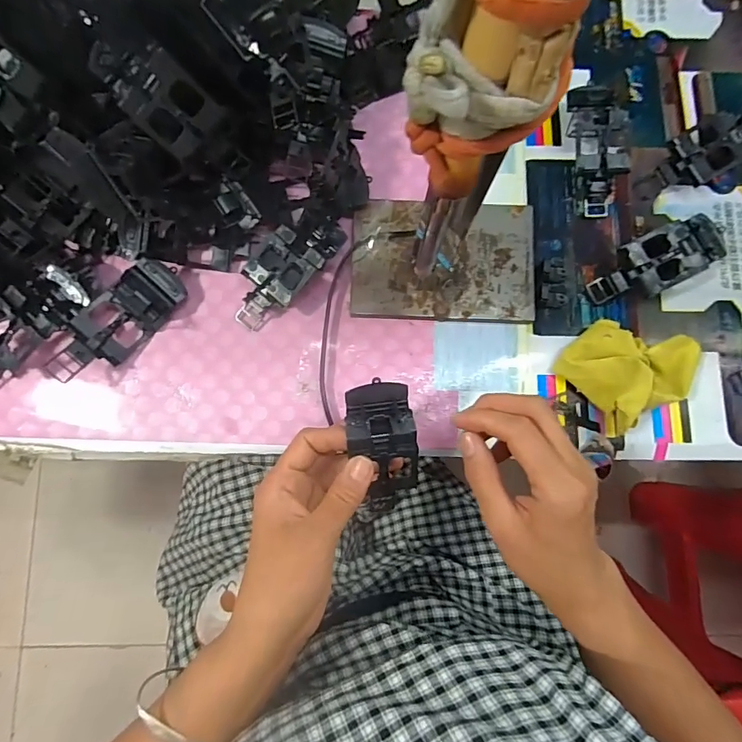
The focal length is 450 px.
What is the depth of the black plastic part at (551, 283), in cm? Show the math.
Endpoints: (553, 257), (554, 309)
Actual size ~ 4.3 cm
Size in the image = sqrt((554 - 553)**2 + (309 - 257)**2) = 52 px
Distance from the camera = focal length * actual size / size in the image = 450 * 4.3 / 52 = 37.2 cm
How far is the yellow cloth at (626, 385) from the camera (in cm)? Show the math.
Endpoints: (606, 428), (699, 344)
Actual size ~ 9.7 cm
Size in the image = sqrt((699 - 606)**2 + (428 - 344)**2) = 125 px
Distance from the camera = focal length * actual size / size in the image = 450 * 9.7 / 125 = 34.9 cm
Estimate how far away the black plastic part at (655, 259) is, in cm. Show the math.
Endpoints: (586, 298), (720, 228)
Actual size ~ 12.2 cm
Size in the image = sqrt((720 - 586)**2 + (298 - 228)**2) = 151 px
Distance from the camera = focal length * actual size / size in the image = 450 * 12.2 / 151 = 36.4 cm
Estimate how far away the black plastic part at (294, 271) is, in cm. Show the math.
Endpoints: (330, 217), (236, 320)
Actual size ~ 11.1 cm
Size in the image = sqrt((330 - 236)**2 + (320 - 217)**2) = 139 px
Distance from the camera = focal length * actual size / size in the image = 450 * 11.1 / 139 = 35.9 cm
